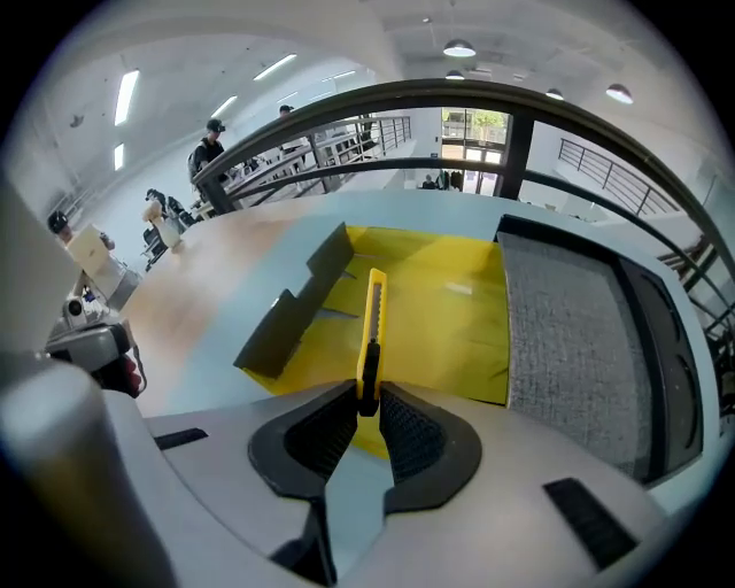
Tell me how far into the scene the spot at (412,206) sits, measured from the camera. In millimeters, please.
318 mm.

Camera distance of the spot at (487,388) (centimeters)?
12.0 cm.

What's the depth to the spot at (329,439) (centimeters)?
7.7 cm.

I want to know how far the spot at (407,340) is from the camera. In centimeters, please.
16.4 cm.

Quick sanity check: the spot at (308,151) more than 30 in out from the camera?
Yes.

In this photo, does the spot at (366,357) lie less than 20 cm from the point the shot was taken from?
Yes.

